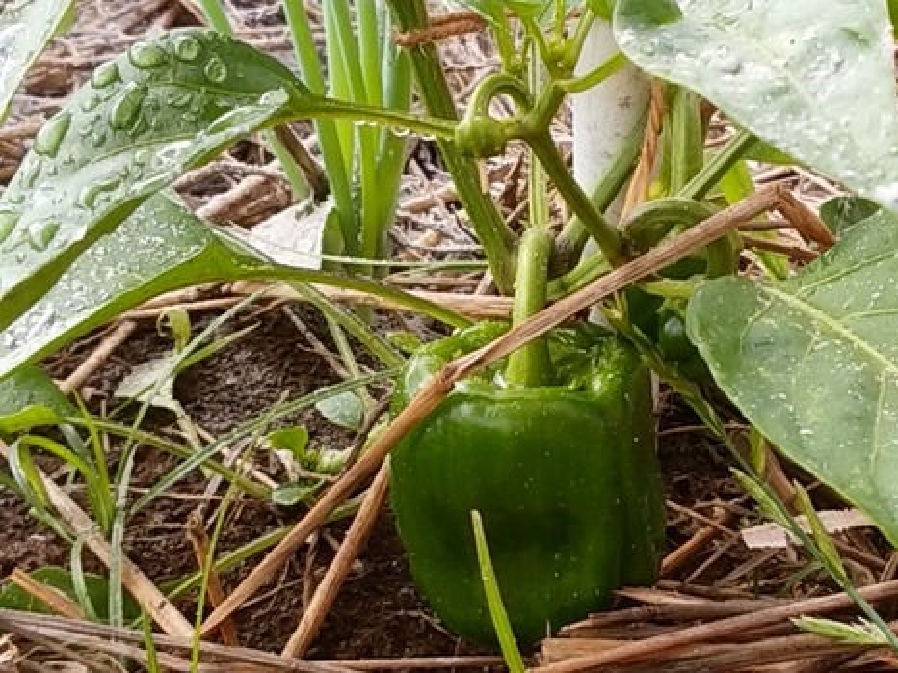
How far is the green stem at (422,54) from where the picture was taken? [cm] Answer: 53.1
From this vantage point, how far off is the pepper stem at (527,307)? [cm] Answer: 51.2
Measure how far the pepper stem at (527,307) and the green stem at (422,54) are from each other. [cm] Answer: 7.5
